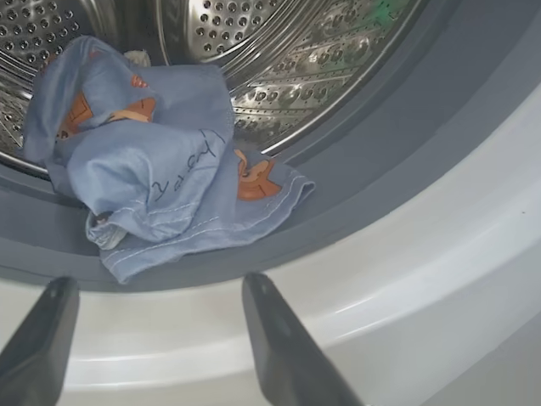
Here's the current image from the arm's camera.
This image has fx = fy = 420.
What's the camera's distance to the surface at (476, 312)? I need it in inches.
12.3 inches

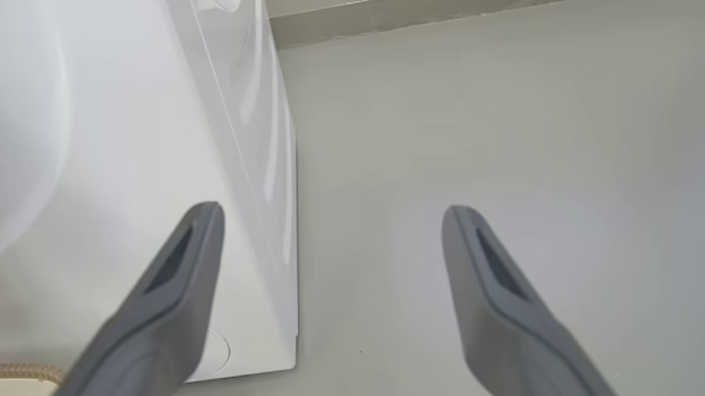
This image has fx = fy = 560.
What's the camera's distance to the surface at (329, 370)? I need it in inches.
22.2 inches

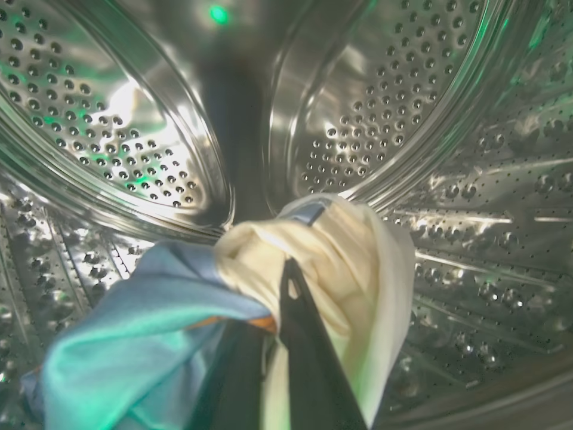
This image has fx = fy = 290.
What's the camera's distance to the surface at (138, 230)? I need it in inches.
13.1 inches

